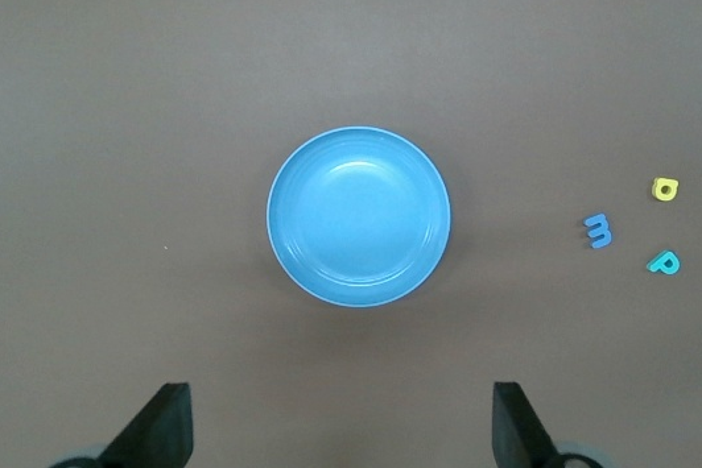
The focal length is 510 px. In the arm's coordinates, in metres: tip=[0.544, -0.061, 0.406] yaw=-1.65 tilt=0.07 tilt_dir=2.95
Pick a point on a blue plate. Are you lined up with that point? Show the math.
Blue plate: at (359, 211)
Going straight down, the gripper lands at: (370, 199)
Error right in the image ≈ -0.012 m
Error up in the image ≈ -0.014 m
Image right, in the arm's axes = (cos(yaw), sin(yaw)) = (cos(-1.65), sin(-1.65)) = (-0.079, -0.997)
Image up, in the arm's axes = (-sin(yaw), cos(yaw)) = (0.997, -0.079)
Move = error right * image right + error up * image up = -0.012 * (-0.079, -0.997) + (-0.014) * (0.997, -0.079) = (-0.013, 0.013) m
New position = tip + move = (0.544, -0.061) + (-0.013, 0.013) = (0.531, -0.048) m
Distance to move = sqrt((-0.013)^2 + 0.013^2) = 0.018 m
Lined up (within 0.02 m)? 0.018 < 0.02, so yes
